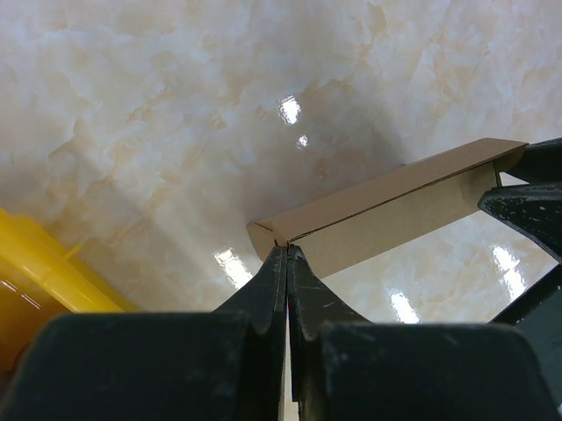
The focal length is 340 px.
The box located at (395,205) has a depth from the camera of 0.168 m.
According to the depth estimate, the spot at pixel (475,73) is 0.270 m from the camera.
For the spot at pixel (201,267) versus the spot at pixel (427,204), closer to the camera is the spot at pixel (427,204).
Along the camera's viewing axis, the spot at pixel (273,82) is 0.227 m out.
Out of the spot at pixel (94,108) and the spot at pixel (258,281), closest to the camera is the spot at pixel (258,281).
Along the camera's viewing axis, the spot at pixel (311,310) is 0.080 m out.
